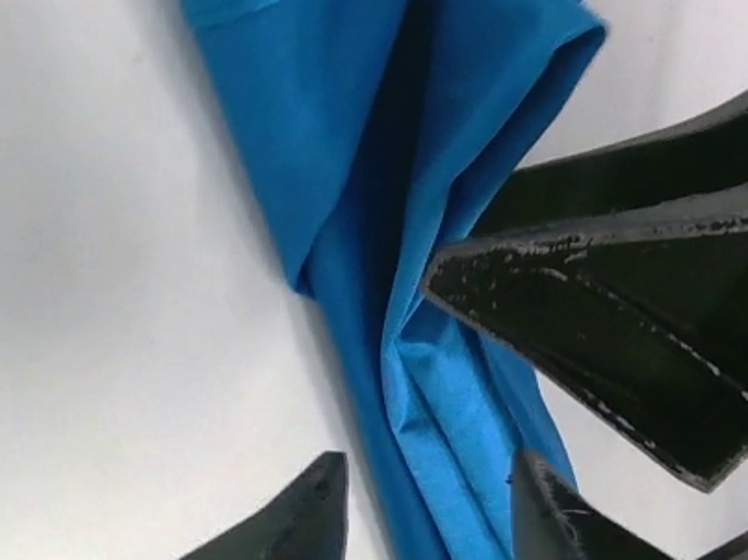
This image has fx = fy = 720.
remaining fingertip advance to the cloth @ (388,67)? 107 millimeters
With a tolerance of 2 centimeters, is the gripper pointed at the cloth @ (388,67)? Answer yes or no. No
